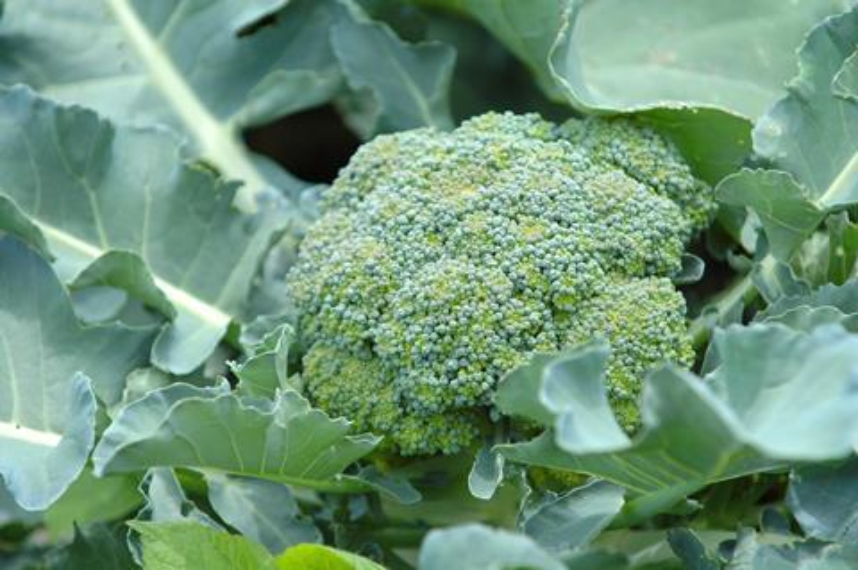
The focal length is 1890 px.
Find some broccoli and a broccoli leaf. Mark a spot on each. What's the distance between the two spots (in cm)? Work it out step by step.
Broccoli: at (492, 270), depth ≈ 66.6 cm
Broccoli leaf: at (229, 435), depth ≈ 63.0 cm
Difference across the image ≈ 10.4 cm
Depth difference = 66.6 − 63.0 = 3.6 cm
Total distance = √(difference across the image² + depth difference²) = √(10.4² + 3.6²) = 11.0 cm
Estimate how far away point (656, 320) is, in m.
0.66
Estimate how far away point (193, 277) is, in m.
0.76
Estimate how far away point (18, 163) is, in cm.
74.5
